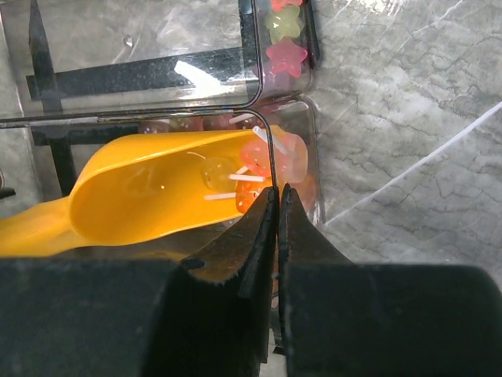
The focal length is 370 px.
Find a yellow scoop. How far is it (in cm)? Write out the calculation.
Position in the image: (138, 192)
Opposite edges: (113, 141), (126, 244)
Size in the image = √((126 − 113)² + (244 − 141)²) = 104 px
Real size ≈ 5.6 cm
Distance from the camera = focal length × real size ÷ size in the image = 370 × 5.6 ÷ 104 = 19.9 cm
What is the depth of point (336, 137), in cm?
18.8
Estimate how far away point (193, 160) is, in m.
0.202
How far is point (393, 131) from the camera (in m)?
0.177
